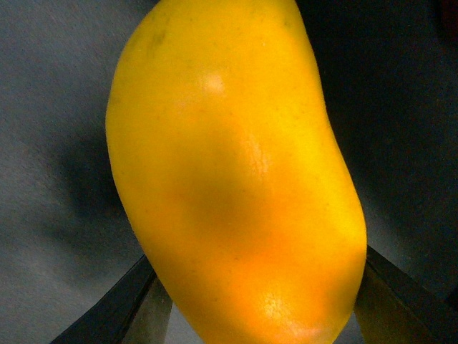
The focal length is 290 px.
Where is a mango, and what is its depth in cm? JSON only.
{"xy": [232, 179], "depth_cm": 6.1}
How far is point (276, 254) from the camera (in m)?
0.065
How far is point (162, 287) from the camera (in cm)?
7.9
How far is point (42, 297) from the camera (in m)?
0.119
